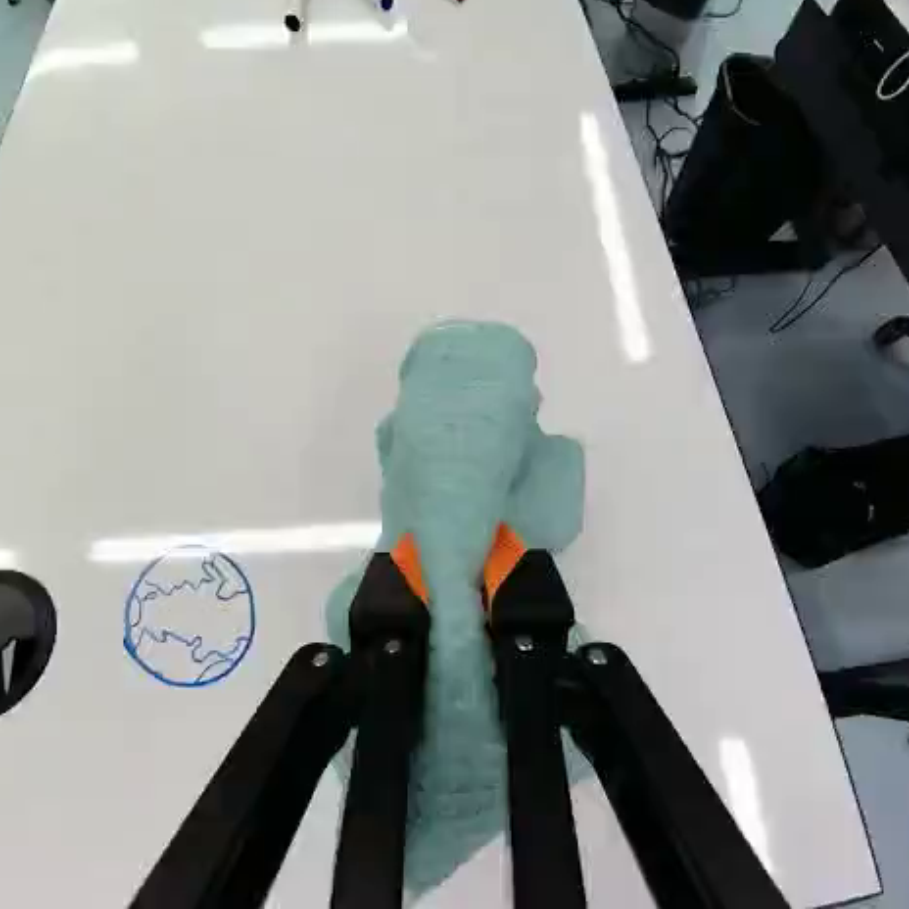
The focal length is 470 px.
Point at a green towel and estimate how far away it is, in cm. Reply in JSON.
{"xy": [469, 463], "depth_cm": 15.7}
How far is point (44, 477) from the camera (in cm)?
32.1
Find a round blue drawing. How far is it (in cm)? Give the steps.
Location: (191, 604)
Opposite edges: (189, 547), (189, 686)
Span in the image = 686 - 547 = 139 px
True span ≈ 8.4 cm
Depth = focal length × true span / span in the image = 470 × 8.4 / 139 = 28.4 cm
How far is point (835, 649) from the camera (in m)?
1.03
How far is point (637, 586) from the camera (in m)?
0.30
